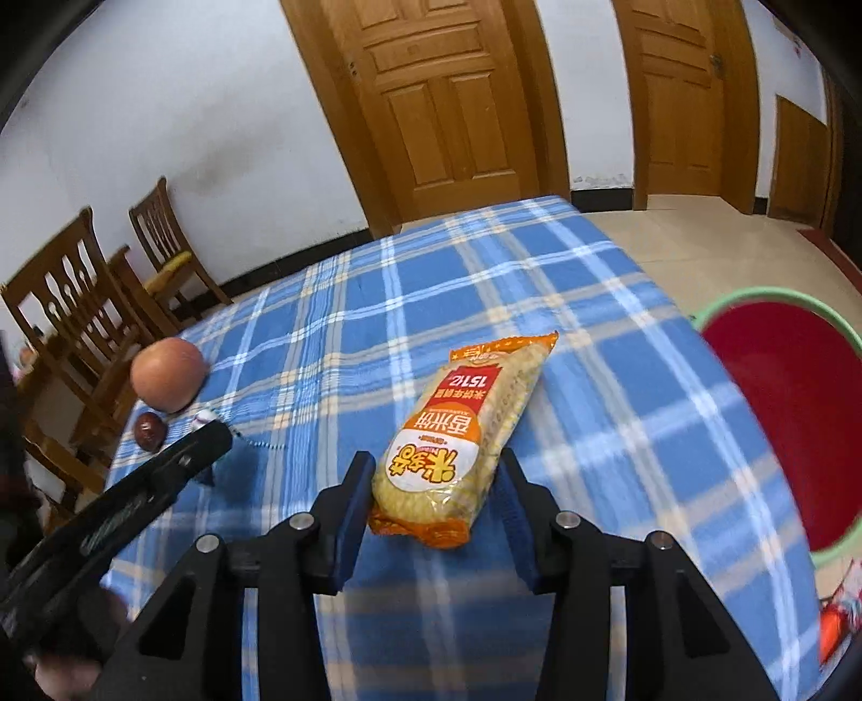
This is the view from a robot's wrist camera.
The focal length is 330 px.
**What gripper opening do I need for the orange snack packet?**
around 37 mm

**What's the camera depth reading for the orange snack packet?**
around 111 mm

